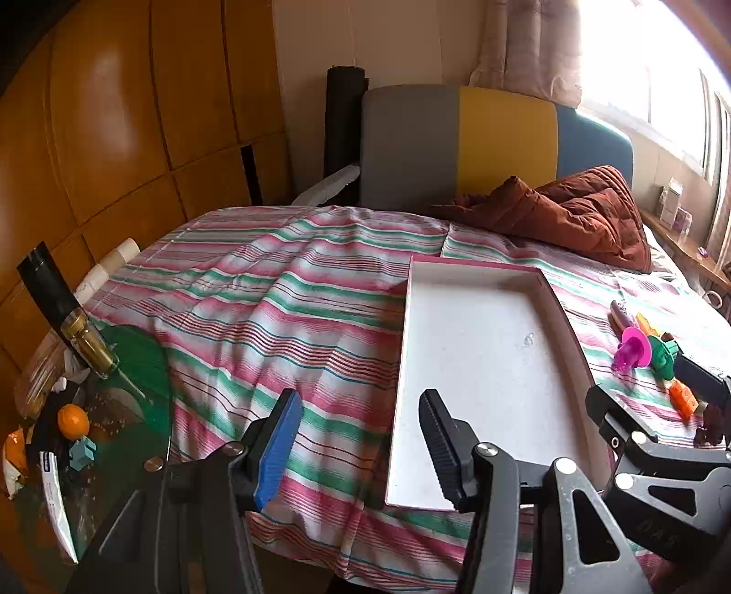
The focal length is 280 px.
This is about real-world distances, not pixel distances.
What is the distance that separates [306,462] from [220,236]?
0.543m

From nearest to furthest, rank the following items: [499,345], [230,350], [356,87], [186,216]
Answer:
[499,345] < [230,350] < [186,216] < [356,87]

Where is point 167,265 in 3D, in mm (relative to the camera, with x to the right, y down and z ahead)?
(-415, -115, 500)

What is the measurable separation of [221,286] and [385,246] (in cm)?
27.1

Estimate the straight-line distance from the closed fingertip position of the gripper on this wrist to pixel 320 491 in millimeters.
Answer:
112

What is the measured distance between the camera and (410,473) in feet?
0.613

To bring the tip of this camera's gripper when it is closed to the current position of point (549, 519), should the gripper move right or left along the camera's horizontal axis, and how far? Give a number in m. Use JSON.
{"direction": "right", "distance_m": 0.051}

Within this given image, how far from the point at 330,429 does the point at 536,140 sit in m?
1.083

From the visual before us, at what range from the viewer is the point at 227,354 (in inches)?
11.61

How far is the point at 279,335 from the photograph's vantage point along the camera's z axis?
31.5cm

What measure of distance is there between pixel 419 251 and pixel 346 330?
0.195 m

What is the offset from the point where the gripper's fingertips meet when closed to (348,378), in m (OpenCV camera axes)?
(-0.010, 0.021, 0.132)

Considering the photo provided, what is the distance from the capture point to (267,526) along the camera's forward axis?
0.538 feet

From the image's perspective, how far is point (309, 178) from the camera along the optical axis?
4.505 feet

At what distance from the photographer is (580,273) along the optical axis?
1.225 ft

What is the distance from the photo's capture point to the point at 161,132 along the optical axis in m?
0.590

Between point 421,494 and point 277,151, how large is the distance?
148.8 cm

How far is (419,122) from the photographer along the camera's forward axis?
0.831 m

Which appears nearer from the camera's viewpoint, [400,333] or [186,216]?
[400,333]

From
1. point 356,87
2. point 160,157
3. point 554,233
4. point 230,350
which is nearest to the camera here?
point 230,350

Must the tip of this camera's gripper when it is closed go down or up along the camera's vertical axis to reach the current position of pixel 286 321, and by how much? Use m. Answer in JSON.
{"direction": "up", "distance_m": 0.032}

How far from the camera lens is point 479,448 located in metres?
0.072

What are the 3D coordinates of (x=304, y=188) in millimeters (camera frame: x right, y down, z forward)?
(-303, -718, 1417)

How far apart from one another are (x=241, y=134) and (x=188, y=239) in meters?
0.697

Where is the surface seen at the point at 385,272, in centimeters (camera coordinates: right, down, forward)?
(3.7, -6.5, 38.9)

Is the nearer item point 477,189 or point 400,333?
point 400,333

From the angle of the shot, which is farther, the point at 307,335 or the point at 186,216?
the point at 186,216
